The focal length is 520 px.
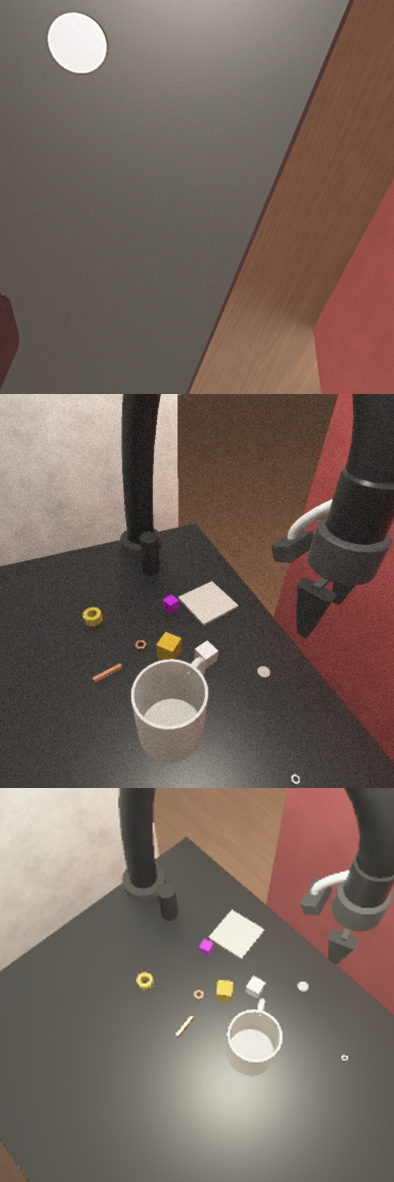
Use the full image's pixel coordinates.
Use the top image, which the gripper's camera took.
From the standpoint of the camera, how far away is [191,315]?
22.6 cm

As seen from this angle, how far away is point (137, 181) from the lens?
199 millimetres

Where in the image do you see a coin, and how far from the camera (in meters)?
[78,42], 0.175 meters

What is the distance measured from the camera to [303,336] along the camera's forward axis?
1.186m

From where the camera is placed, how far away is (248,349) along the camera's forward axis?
1222mm

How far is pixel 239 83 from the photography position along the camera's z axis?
17.7 cm

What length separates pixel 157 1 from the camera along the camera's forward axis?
168mm

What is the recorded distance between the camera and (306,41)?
0.551 feet

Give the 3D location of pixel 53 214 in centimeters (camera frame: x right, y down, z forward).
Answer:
(-5.6, 0.7, 20.9)

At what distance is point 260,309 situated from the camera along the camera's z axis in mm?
1164

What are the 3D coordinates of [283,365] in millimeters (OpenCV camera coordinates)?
(209, 408, 1234)
